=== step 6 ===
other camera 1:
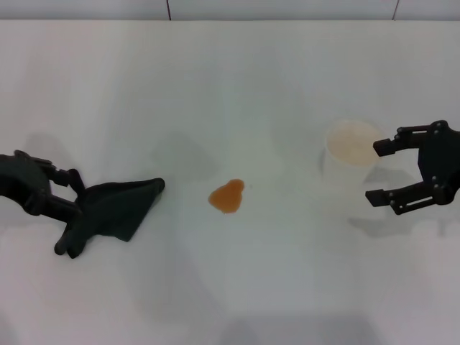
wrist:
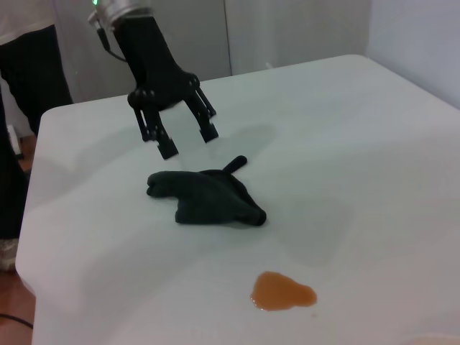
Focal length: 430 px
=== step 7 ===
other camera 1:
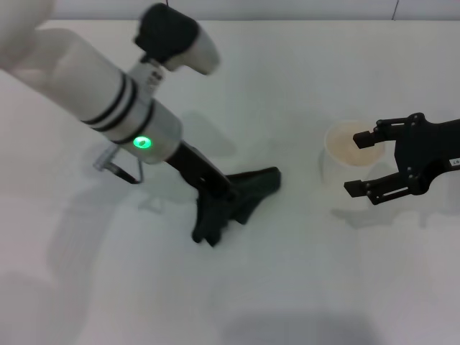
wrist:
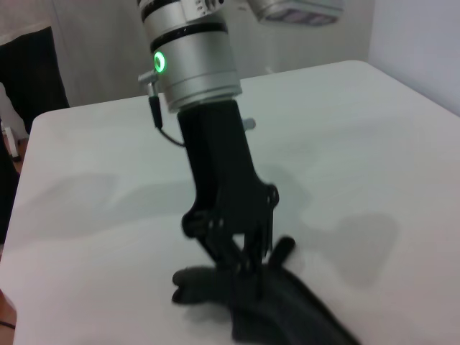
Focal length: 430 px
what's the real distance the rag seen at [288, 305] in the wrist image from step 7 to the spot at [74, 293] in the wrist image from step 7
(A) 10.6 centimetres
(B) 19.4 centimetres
(B) 19.4 centimetres
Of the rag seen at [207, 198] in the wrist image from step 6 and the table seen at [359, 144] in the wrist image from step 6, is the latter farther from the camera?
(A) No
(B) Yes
(B) Yes
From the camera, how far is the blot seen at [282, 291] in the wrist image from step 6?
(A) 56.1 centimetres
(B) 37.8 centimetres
(B) 37.8 centimetres
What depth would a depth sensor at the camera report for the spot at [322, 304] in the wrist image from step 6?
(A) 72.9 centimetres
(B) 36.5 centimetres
(B) 36.5 centimetres
